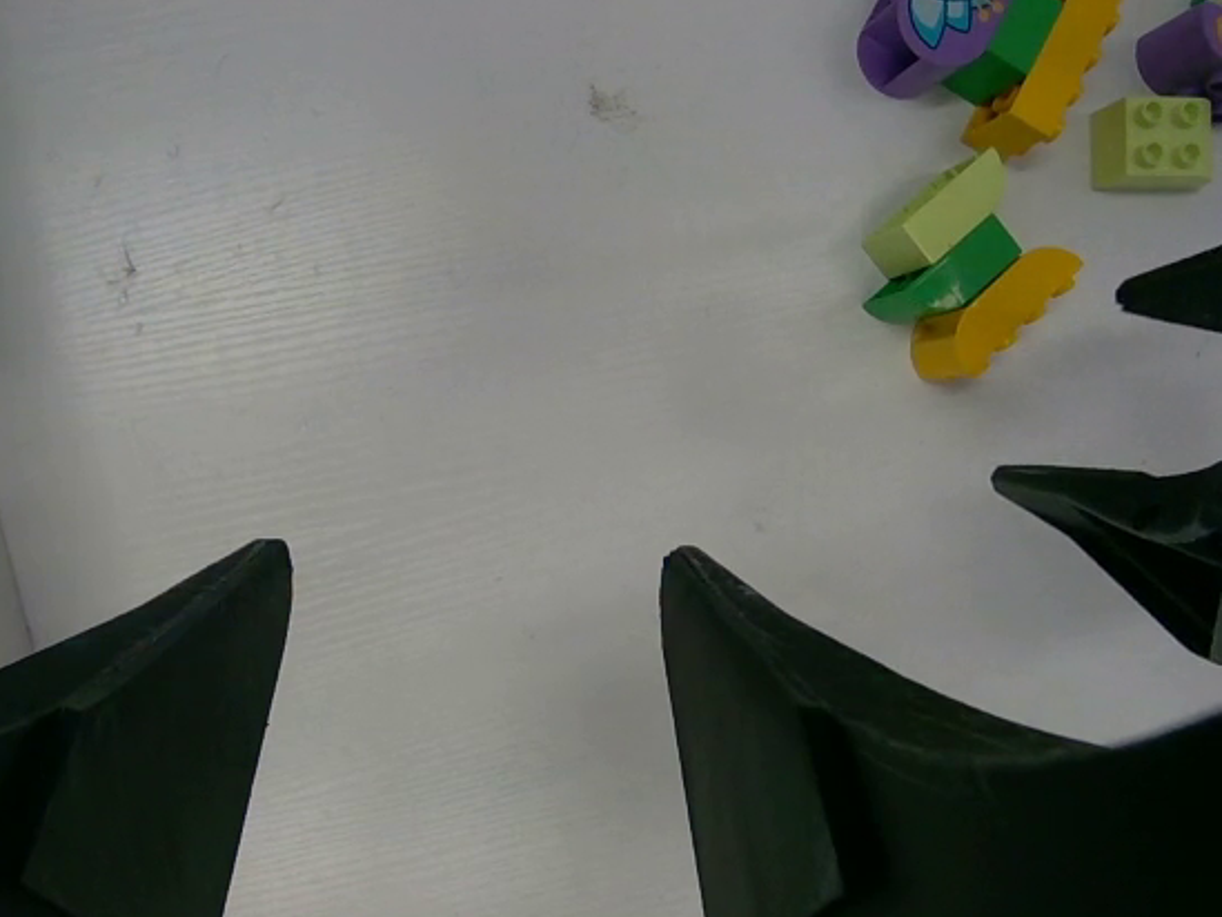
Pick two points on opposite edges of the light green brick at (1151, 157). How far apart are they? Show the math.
Actual span ≈ 3.5 cm
Endpoints: (1151, 99), (1151, 190)
Span in pixels = 190 - 99 = 91 px
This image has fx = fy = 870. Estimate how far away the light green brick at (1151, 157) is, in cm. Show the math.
Distance = focal length * actual span / span in pixels = 870 * 3.5 / 91 = 33.5 cm
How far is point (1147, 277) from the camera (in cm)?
28.1
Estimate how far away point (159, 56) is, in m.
0.323
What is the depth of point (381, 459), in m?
0.333
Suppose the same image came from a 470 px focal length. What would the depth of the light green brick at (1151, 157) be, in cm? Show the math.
Distance = focal length * actual span / span in pixels = 470 * 3.5 / 91 = 18.1 cm
